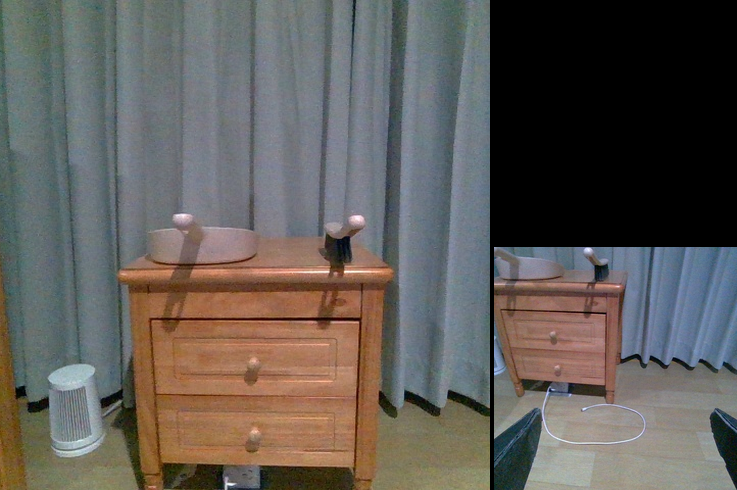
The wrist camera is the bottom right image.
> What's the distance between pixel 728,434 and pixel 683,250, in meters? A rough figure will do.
Roughly 0.96 meters in a straight line.
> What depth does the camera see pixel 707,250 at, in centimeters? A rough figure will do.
Around 85 centimeters.
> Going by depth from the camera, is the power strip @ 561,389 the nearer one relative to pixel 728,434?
No.
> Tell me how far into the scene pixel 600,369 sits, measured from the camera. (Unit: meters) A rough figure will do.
Somewhere near 0.82 meters.
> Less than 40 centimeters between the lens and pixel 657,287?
No.
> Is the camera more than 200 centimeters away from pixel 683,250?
No.
